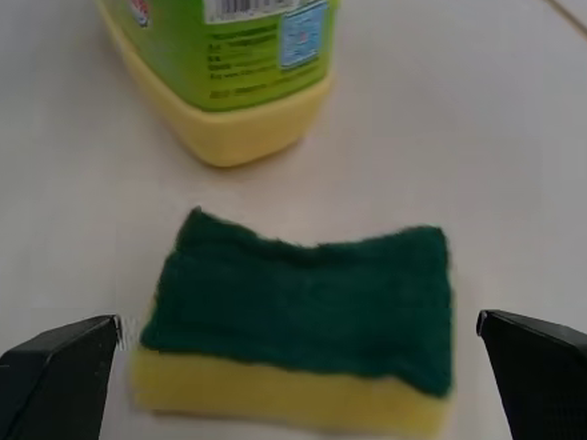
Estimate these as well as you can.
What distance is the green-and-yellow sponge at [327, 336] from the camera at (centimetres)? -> Close to 13.9 centimetres.
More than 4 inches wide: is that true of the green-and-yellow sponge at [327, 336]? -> No
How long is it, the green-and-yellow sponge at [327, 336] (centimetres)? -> Maybe 8.0 centimetres.
